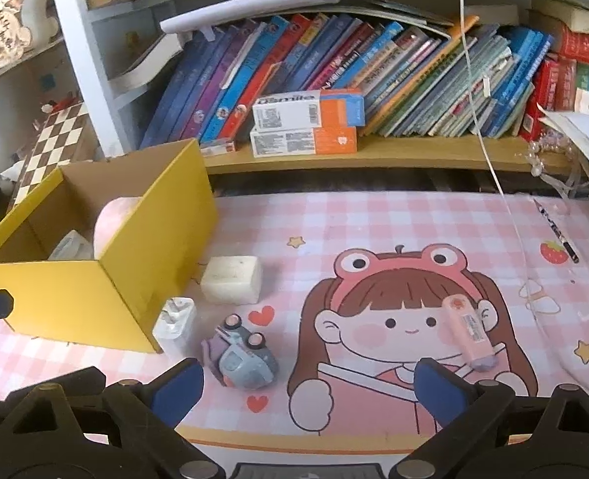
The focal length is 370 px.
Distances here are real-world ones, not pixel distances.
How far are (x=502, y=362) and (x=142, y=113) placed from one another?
62.5 cm

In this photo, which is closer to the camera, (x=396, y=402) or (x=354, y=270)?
(x=396, y=402)

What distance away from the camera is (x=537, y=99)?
0.431m

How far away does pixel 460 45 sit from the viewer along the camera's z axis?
41.7 cm

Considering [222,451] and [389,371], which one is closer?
[222,451]

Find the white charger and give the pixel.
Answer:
[176,323]

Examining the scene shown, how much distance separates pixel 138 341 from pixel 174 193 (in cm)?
14.9

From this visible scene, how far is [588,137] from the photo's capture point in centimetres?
29.4

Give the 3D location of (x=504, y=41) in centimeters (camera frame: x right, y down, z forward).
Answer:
(28.6, -28.5, 39.9)

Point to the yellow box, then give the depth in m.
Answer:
(85,287), 0.265 m

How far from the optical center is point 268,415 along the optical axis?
256 mm

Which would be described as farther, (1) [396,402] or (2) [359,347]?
(2) [359,347]

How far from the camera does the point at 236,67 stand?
486 mm

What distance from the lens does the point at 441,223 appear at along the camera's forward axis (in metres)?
0.411

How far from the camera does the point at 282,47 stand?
1.519 feet

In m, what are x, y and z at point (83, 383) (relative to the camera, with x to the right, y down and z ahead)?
(-0.093, 0.060, 0.133)

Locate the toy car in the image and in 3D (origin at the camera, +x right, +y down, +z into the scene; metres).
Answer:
(243, 354), at (-0.038, 0.084, 0.260)

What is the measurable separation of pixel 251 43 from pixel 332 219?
0.271 metres

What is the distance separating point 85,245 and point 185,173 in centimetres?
14.0

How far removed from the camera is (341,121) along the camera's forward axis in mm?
463
